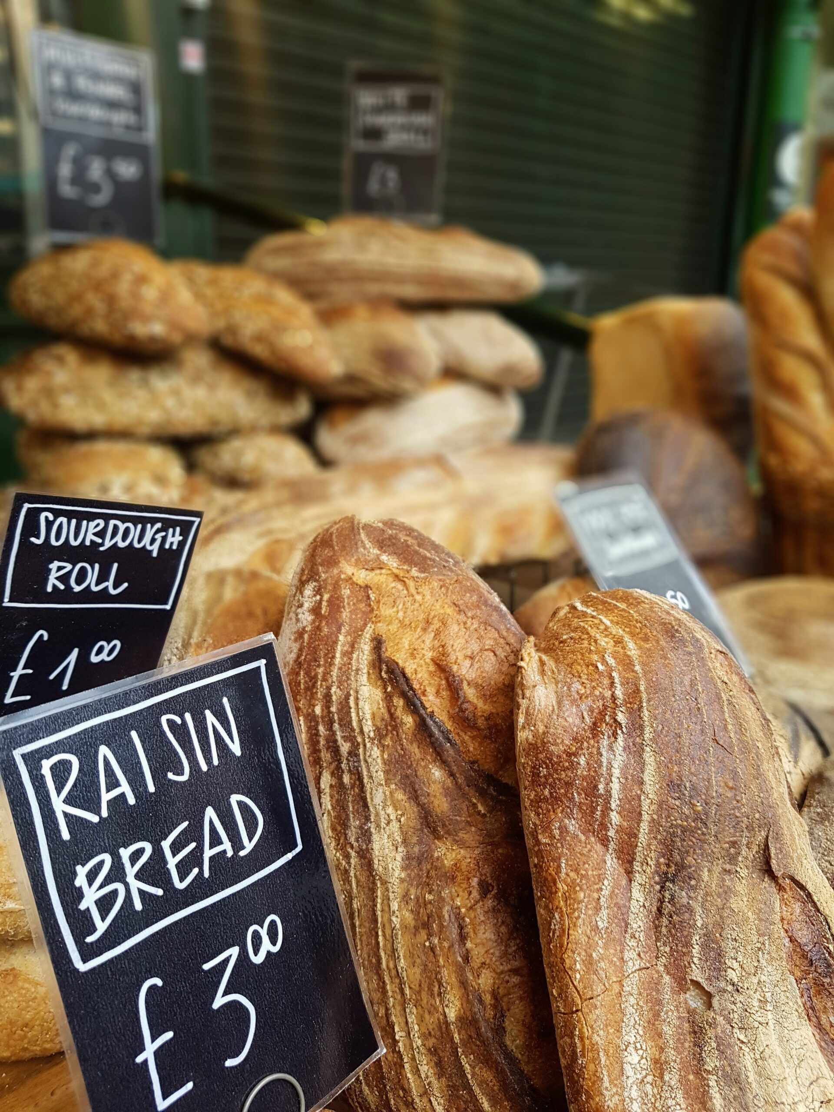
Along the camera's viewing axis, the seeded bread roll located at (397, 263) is one hundred forty-one centimetres out.
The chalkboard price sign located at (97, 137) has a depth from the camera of one hundred thirty-seven centimetres.
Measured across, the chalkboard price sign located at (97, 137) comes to eleven centimetres.
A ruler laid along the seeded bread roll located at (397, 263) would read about twenty-nine centimetres.
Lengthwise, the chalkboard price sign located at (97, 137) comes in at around nineteen centimetres.
